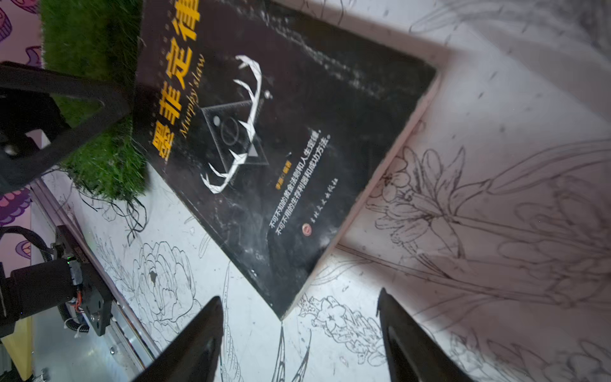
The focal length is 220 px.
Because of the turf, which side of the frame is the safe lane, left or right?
right

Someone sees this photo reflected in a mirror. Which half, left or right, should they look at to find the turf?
right

